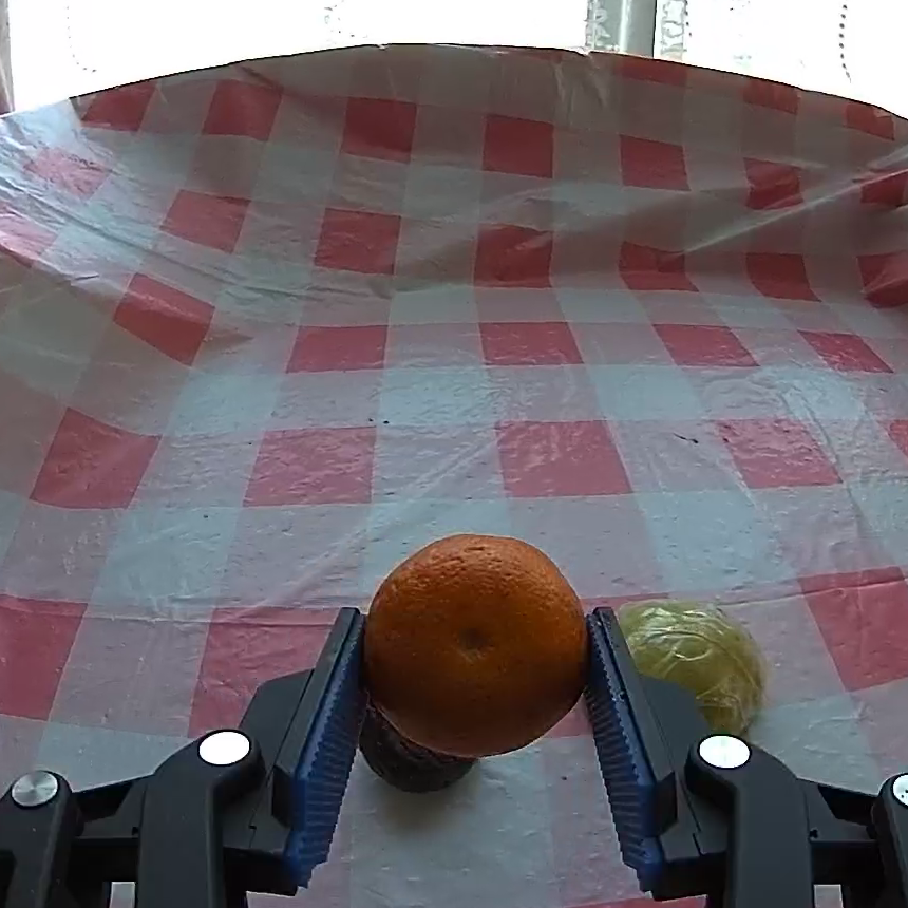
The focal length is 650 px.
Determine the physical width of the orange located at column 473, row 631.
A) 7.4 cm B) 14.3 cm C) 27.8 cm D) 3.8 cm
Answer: D) 3.8 cm
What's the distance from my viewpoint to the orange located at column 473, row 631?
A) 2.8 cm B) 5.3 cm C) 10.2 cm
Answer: C) 10.2 cm
